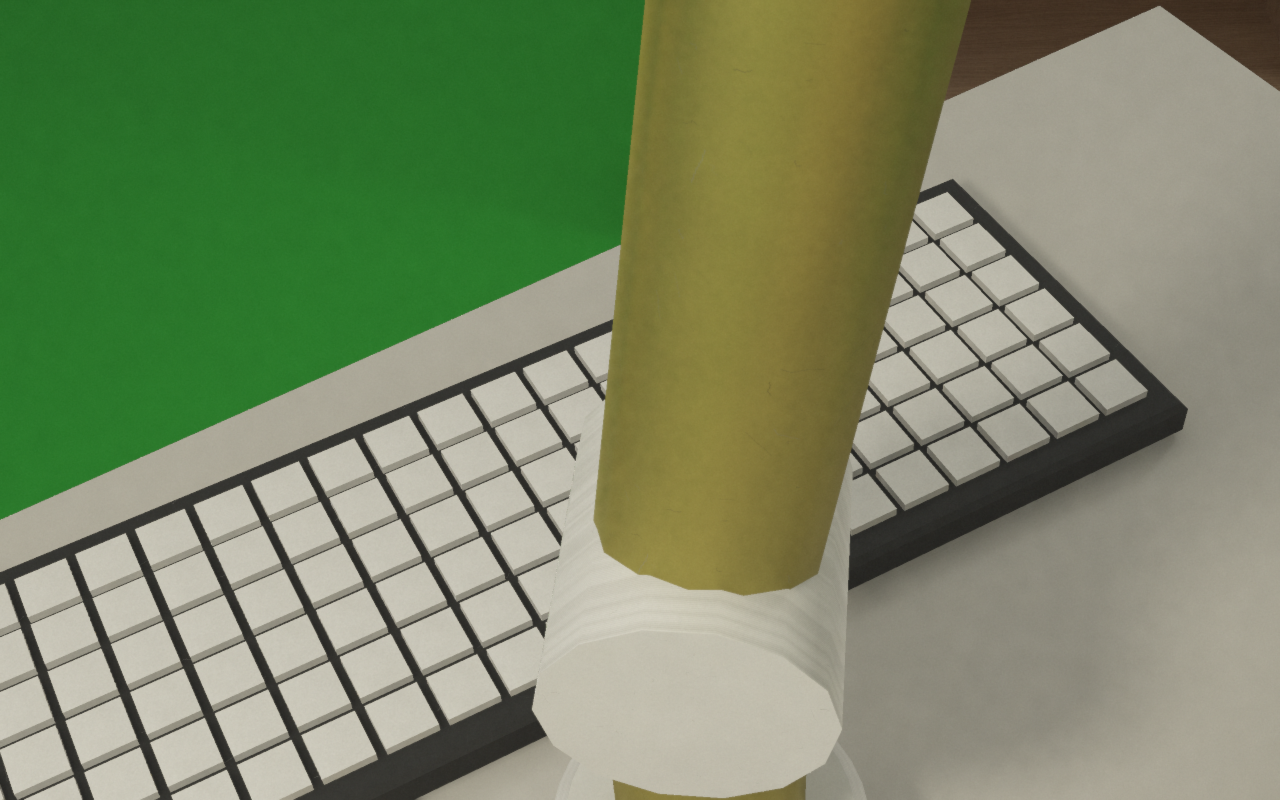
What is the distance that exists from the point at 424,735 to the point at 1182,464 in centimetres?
25.4

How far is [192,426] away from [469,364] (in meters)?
1.082

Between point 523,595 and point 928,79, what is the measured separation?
0.985 feet

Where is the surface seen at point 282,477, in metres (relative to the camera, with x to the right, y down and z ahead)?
(-0.113, 0.024, 0.559)

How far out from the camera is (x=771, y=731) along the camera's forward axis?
0.357 meters

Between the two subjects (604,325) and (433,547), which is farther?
(604,325)

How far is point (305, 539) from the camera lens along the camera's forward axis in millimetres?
542

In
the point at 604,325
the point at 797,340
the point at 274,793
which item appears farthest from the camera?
the point at 604,325

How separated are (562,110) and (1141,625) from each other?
1.458 meters

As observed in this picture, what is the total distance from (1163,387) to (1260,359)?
48mm

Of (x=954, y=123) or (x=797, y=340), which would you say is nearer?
(x=797, y=340)

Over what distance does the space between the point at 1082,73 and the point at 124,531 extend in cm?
40.4

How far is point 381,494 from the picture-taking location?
0.553m

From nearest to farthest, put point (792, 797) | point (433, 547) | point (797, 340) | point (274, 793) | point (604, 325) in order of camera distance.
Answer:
point (797, 340), point (792, 797), point (274, 793), point (433, 547), point (604, 325)

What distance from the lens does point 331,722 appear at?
0.498m

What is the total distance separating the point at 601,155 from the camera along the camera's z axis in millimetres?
1862

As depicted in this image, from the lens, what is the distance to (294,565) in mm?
536

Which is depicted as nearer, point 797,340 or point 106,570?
point 797,340

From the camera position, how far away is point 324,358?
168.4 centimetres

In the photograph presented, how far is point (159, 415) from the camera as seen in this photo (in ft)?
5.398

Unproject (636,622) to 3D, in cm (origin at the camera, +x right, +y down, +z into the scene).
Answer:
(-0.1, 4.2, 33.8)

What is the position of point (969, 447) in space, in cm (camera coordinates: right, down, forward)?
(10.3, 1.5, 55.3)

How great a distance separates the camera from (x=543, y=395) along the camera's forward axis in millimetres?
577
